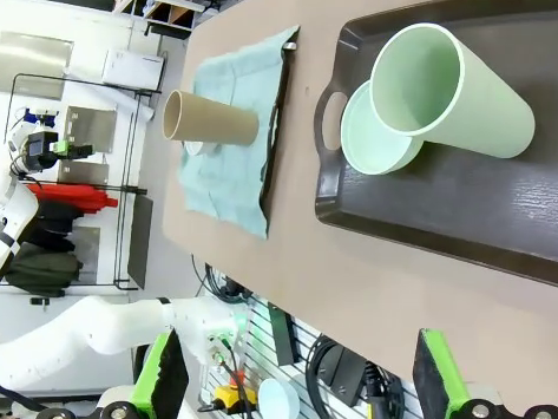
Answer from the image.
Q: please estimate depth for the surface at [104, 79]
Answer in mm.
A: approximately 3860mm
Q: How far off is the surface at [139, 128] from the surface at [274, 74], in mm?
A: approximately 3829mm
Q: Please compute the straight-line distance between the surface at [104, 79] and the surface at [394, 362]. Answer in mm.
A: approximately 4124mm
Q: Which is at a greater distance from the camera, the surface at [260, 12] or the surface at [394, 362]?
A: the surface at [260, 12]
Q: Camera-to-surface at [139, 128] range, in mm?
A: approximately 4209mm
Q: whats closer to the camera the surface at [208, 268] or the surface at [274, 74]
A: the surface at [274, 74]
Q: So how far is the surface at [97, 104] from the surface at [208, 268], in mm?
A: approximately 3467mm
